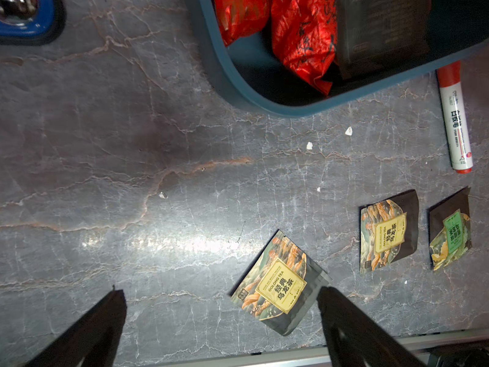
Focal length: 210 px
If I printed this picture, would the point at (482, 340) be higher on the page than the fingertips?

no

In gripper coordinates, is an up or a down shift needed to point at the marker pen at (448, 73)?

up

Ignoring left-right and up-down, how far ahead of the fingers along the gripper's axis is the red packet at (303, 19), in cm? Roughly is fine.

~10 centimetres

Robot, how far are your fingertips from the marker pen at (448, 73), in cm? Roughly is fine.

~32 centimetres

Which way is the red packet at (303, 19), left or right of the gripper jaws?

right

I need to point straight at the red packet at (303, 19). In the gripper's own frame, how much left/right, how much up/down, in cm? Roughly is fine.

right: 5 centimetres, up: 12 centimetres

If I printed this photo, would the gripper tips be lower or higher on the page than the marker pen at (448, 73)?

lower

